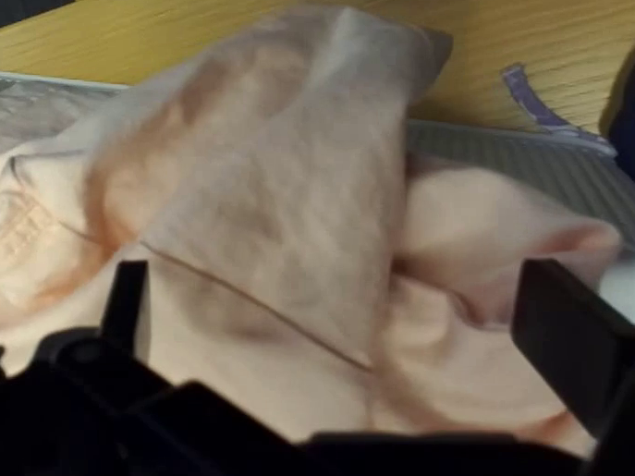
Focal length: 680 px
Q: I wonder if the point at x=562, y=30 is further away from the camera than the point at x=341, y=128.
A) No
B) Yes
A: B
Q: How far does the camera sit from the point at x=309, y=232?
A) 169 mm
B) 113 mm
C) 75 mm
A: A
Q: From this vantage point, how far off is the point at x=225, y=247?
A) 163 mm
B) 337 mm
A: A
